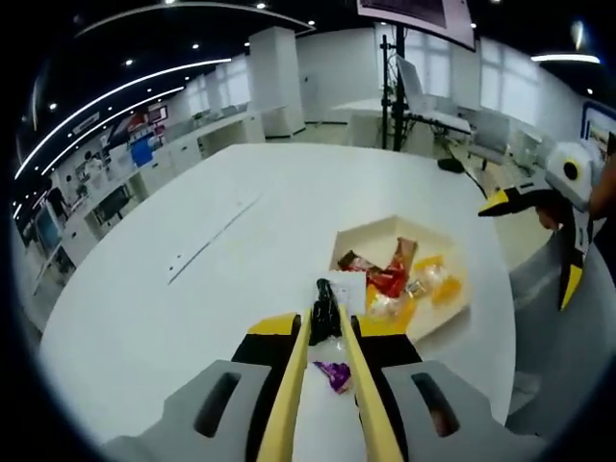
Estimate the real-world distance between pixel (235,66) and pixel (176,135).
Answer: ~2.45 meters
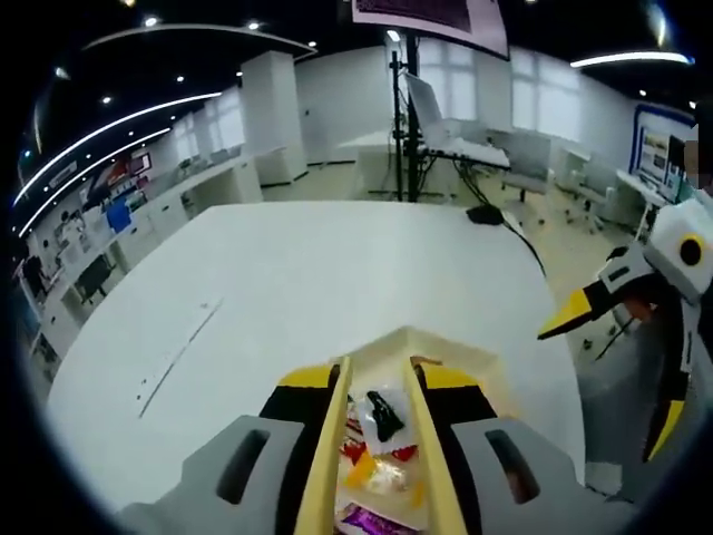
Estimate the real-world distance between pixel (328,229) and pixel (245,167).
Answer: ~2.68 meters
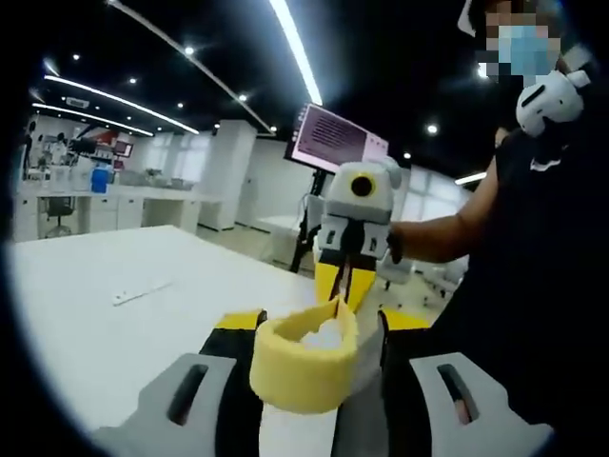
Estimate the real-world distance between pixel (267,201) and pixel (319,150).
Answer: ~4.20 meters
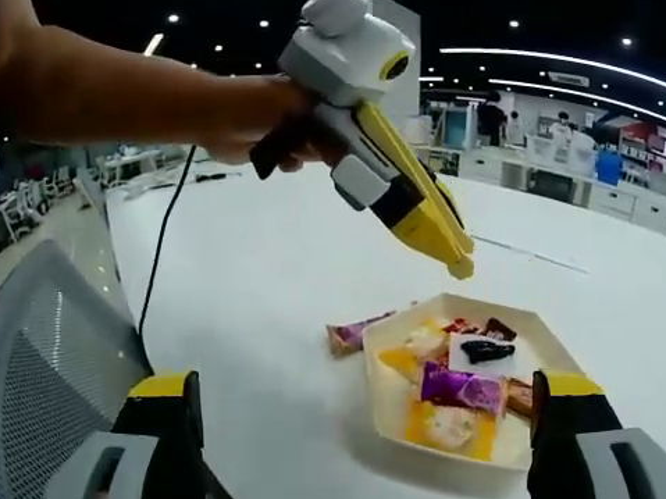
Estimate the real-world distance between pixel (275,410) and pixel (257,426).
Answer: ~0.02 meters
